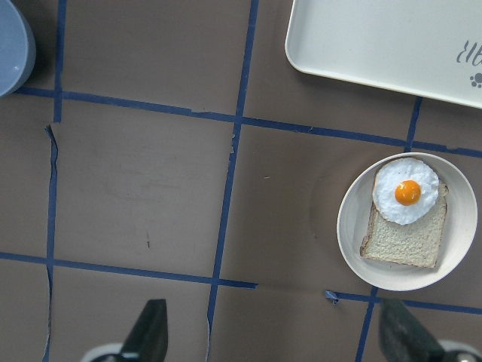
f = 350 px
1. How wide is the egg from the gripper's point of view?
9.0 centimetres
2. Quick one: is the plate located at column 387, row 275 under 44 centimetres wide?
yep
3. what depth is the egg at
46.5 centimetres
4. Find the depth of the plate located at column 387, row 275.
51.0 centimetres
